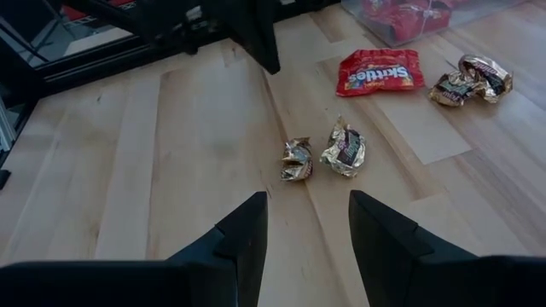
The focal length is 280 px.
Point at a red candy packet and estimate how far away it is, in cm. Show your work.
Position in the image: (381, 69)
Edges: (338, 74), (419, 66)
Size in the image = √((419 − 338)² + (74 − 66)²) = 81 px
Actual size ≈ 8.1 cm
Depth = focal length × actual size / size in the image = 280 × 8.1 / 81 = 28.0 cm
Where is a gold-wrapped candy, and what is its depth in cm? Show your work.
Position in the image: (342, 156)
Edges: (329, 139), (363, 156)
Size in the image = √((363 − 329)² + (156 − 139)²) = 38 px
Actual size ≈ 3.0 cm
Depth = focal length × actual size / size in the image = 280 × 3.0 / 38 = 22.1 cm
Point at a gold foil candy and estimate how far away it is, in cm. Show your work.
Position in the image: (479, 67)
Edges: (461, 58), (505, 93)
Size in the image = √((505 − 461)² + (93 − 58)²) = 56 px
Actual size ≈ 4.8 cm
Depth = focal length × actual size / size in the image = 280 × 4.8 / 56 = 24.0 cm
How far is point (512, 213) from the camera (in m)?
0.182
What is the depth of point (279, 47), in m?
0.372
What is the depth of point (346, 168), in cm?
21.7
